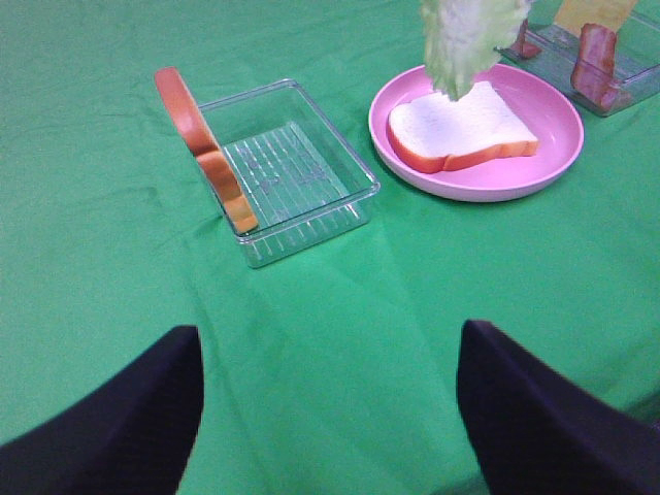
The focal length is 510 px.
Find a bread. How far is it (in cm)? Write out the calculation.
Position in the image: (436, 134)
Edge pixels: (390, 141), (516, 116)
Apparent size = √((516 - 390)² + (141 - 116)²) = 128 px
Real size ≈ 13.3 cm
Depth = focal length · real size / apparent size = 510 · 13.3 / 128 = 53.0 cm
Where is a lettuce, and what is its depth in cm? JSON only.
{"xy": [464, 30], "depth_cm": 39.8}
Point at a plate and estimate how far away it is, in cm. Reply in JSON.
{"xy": [500, 179], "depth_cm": 49.6}
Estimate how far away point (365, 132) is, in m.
0.559
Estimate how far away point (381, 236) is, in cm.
46.2
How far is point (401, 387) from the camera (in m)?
0.370
